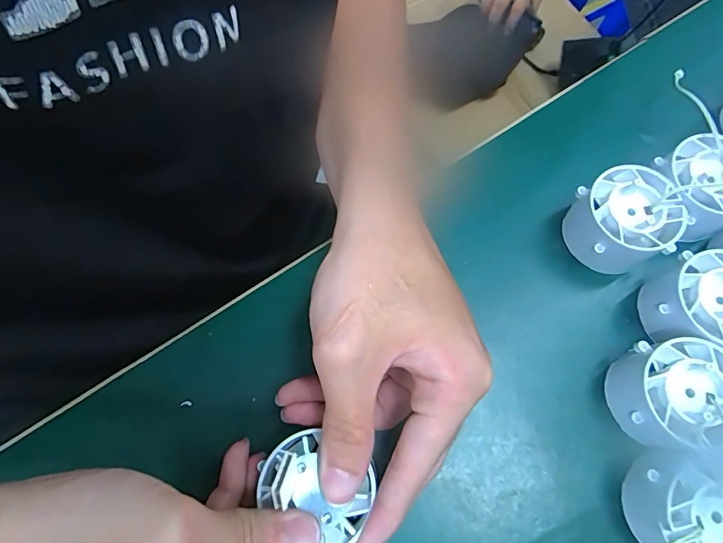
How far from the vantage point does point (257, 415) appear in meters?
0.230

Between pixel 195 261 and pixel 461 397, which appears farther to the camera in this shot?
pixel 195 261

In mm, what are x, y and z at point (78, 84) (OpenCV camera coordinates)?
(-94, -62, 151)

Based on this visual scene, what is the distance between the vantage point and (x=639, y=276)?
0.822ft

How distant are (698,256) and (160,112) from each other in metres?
0.258

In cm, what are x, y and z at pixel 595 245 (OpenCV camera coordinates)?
(12.4, -1.3, 22.7)

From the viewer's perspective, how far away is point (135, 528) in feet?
0.432

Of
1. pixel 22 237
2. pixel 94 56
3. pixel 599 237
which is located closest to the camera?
pixel 94 56

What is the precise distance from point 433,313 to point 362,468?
0.067m

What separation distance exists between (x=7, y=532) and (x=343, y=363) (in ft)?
0.344

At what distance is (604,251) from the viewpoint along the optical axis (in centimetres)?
22.6

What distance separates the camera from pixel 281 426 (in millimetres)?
226

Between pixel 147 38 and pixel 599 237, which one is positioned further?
pixel 599 237

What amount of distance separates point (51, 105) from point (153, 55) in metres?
0.038

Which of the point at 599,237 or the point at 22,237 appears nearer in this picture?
the point at 22,237

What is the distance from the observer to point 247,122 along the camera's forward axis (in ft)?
0.688

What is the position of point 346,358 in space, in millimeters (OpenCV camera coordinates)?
(-5, 32, 160)

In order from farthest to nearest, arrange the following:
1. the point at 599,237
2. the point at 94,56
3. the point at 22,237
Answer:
the point at 599,237 → the point at 22,237 → the point at 94,56

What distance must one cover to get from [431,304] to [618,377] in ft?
0.386

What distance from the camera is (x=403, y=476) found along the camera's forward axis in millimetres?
173

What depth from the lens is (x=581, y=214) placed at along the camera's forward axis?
235mm

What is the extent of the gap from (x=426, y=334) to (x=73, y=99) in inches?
5.80

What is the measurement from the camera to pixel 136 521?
0.133 m
